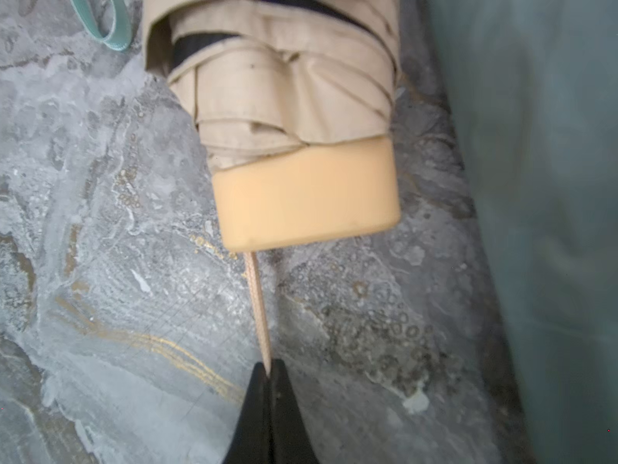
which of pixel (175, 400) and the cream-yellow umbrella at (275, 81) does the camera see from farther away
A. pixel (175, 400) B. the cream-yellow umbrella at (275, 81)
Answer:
A
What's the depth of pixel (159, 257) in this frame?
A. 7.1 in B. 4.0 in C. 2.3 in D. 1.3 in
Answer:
B
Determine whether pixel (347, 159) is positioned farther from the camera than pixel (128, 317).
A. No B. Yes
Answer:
A
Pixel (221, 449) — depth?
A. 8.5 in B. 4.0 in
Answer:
B
